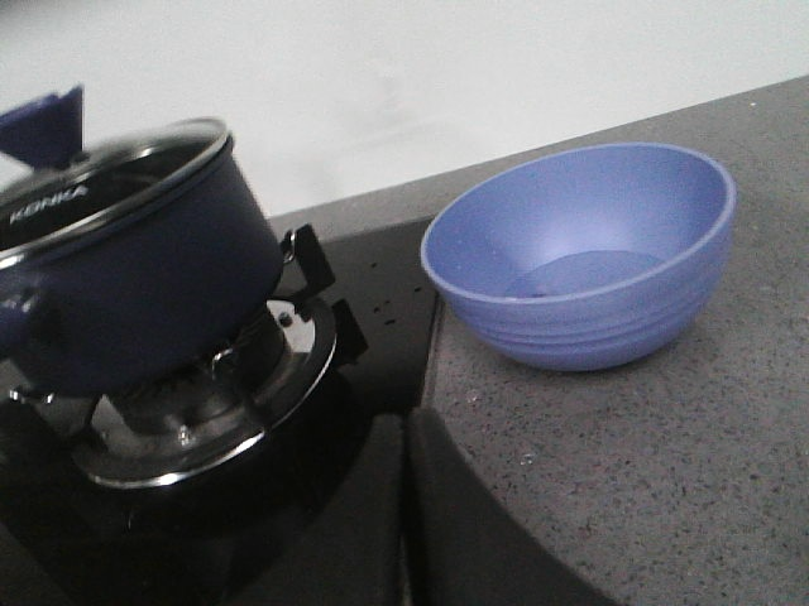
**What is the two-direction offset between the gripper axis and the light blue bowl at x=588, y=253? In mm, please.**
111 millimeters to the right, 40 millimeters down

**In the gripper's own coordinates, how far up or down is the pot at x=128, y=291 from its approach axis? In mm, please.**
29 millimeters down

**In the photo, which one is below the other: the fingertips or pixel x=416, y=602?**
Pixel x=416, y=602

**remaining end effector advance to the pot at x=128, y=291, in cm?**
16.7 centimeters

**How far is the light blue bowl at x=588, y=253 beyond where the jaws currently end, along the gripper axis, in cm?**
25.9 centimeters

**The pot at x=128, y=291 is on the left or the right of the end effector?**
Left

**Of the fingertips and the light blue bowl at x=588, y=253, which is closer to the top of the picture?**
The light blue bowl at x=588, y=253

